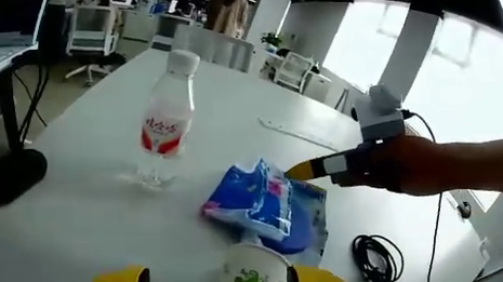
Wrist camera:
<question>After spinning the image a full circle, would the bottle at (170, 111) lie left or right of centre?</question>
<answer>Left.</answer>
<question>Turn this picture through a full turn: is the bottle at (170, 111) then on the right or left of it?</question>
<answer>Left.</answer>
